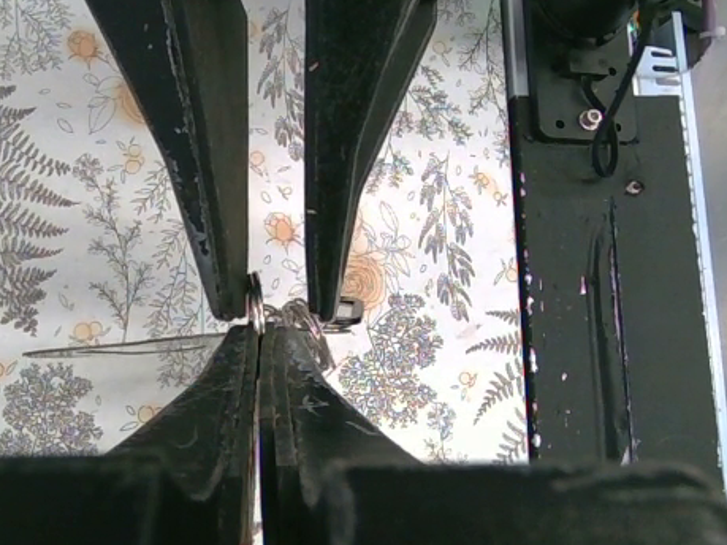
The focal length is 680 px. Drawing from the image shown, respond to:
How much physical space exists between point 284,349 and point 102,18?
64 millimetres

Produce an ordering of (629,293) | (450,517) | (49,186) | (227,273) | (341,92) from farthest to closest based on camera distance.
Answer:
(629,293)
(49,186)
(227,273)
(341,92)
(450,517)

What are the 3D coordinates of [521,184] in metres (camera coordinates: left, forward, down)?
(-0.102, 0.461, -0.058)

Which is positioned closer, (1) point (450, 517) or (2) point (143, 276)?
(1) point (450, 517)

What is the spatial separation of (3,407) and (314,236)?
0.321 meters

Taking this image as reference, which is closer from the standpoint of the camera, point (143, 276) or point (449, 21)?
point (143, 276)

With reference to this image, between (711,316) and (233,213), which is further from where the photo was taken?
(711,316)

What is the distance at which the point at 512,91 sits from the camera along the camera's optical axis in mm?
474

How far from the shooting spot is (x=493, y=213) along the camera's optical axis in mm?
454

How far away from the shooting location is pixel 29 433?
369 millimetres

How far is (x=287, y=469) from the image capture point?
73mm

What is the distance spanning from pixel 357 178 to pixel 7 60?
372mm

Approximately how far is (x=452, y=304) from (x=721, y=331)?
181 mm

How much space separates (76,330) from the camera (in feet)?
1.260

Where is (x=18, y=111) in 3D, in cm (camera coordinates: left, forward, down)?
(21.4, 39.7, -10.0)

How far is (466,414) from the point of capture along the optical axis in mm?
428

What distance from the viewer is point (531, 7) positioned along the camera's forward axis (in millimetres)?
473

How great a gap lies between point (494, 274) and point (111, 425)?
0.829 feet

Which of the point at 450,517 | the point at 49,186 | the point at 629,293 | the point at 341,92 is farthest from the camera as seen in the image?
the point at 629,293

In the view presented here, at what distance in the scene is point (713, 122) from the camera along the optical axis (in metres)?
0.501

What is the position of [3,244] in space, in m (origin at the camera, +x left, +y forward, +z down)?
(0.214, 0.382, -0.016)

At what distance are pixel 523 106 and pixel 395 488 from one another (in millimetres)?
466

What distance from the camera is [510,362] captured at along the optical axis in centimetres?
44.0
